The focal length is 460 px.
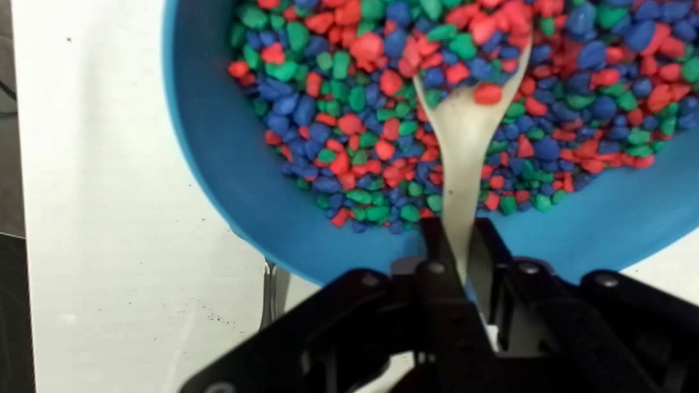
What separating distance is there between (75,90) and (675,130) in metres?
0.228

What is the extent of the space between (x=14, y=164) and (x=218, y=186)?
4.929ft

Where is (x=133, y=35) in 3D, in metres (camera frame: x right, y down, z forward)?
(-0.080, -0.060, 0.179)

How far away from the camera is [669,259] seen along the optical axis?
0.276 metres

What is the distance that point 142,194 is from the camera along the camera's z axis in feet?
0.771

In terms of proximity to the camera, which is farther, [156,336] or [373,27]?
[156,336]

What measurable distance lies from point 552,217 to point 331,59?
0.379 feet

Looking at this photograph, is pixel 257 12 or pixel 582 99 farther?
pixel 582 99

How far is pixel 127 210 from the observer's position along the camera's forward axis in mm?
242

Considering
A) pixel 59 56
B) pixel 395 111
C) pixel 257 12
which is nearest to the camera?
pixel 257 12

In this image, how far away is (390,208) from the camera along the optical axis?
186 millimetres

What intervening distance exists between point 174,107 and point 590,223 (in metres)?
0.158

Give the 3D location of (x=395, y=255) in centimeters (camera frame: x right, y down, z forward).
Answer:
(1.9, 2.4, 18.8)

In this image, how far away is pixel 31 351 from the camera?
2073 mm

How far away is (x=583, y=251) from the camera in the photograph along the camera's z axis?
0.182 metres

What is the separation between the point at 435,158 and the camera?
0.170 metres

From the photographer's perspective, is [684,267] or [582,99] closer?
[582,99]

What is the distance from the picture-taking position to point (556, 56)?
0.150 m

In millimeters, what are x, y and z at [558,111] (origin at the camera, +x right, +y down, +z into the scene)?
(73, -30, 161)

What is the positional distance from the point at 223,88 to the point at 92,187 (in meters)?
0.130

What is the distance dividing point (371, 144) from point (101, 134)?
126 mm

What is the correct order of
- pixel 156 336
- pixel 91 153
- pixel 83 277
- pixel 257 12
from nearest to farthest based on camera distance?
1. pixel 257 12
2. pixel 91 153
3. pixel 83 277
4. pixel 156 336

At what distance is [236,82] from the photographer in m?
0.144
